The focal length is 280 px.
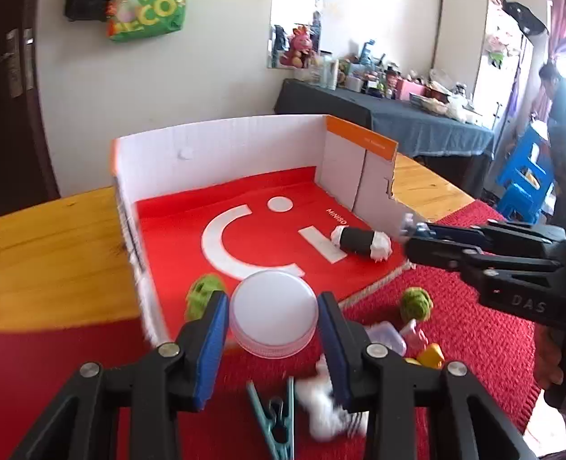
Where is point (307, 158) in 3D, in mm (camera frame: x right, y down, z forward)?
(35, -102, 386)

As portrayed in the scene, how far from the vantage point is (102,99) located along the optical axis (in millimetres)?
967

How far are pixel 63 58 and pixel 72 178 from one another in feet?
2.021

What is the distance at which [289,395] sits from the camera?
0.521 ft

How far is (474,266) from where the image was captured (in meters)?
0.131

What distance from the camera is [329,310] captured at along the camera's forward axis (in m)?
0.104

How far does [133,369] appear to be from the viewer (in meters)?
0.068

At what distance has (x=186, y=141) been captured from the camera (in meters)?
0.290

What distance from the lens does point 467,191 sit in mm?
1496

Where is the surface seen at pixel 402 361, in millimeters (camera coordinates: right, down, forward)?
(36, 39, 71)

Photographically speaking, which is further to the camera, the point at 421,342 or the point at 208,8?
the point at 208,8

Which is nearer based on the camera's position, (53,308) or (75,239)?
(53,308)

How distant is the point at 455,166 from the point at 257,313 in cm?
177.6

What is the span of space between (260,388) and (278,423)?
34 mm

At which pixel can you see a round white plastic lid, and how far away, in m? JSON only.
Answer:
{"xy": [272, 313], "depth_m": 0.112}

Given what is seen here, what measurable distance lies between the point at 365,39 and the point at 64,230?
5.677ft

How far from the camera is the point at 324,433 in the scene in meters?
0.139

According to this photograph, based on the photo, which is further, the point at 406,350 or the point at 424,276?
the point at 424,276
